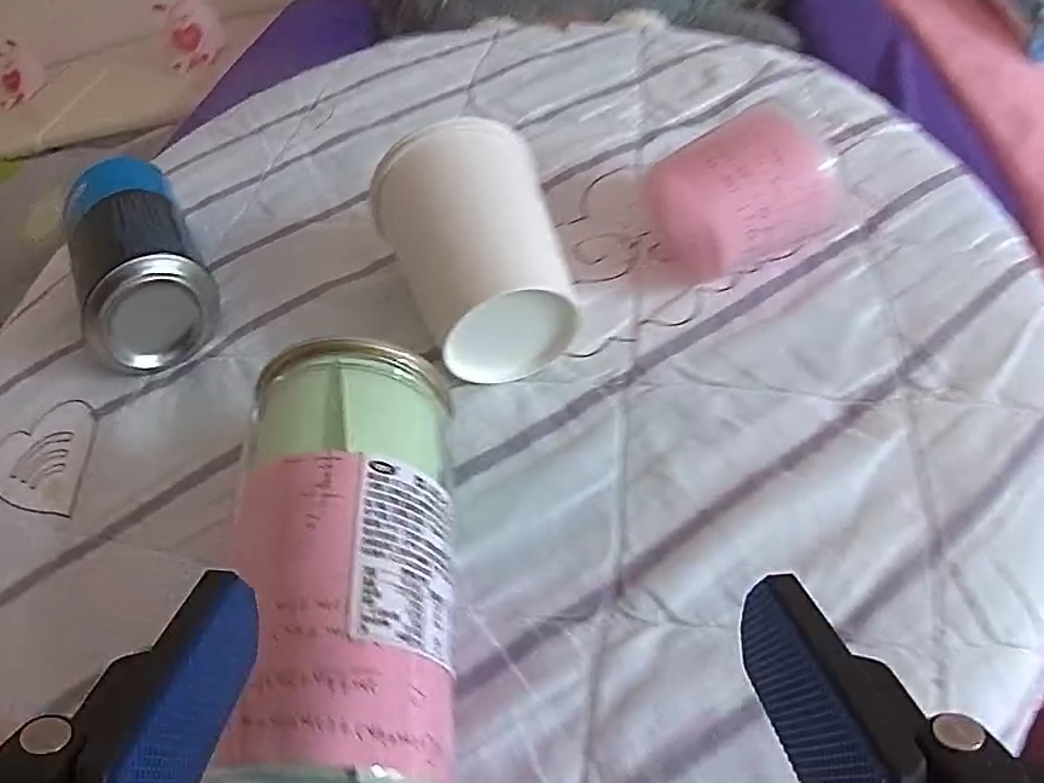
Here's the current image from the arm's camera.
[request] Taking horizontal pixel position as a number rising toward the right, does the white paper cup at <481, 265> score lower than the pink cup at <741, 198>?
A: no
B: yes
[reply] B
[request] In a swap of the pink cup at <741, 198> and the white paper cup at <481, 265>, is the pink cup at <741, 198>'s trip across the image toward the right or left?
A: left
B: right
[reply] A
